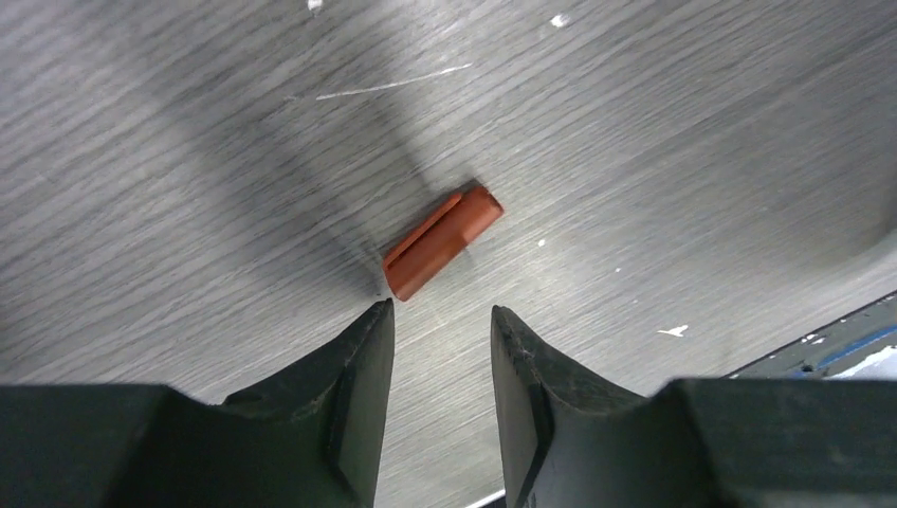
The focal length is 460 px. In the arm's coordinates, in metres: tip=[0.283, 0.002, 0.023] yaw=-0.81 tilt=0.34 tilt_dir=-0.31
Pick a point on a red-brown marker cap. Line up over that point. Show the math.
Red-brown marker cap: at (442, 243)
Where the gripper would land: (431, 287)
Error right in the picture ≈ 0.002 m
Error up in the picture ≈ 0.025 m
Picture right, in the arm's axes = (cos(yaw), sin(yaw)) = (cos(-0.81), sin(-0.81)) = (0.689, -0.724)
Picture up, in the arm's axes = (-sin(yaw), cos(yaw)) = (0.724, 0.689)
Move = error right * picture right + error up * picture up = 0.002 * (0.689, -0.724) + 0.025 * (0.724, 0.689) = (0.019, 0.016) m
Target = tip + move = (0.283, 0.002) + (0.019, 0.016) = (0.302, 0.018) m
Length of the move = sqrt(0.019^2 + 0.016^2) = 0.025 m
Lined up to begin with (within 0.02 m)? 0.025 >= 0.02, so no
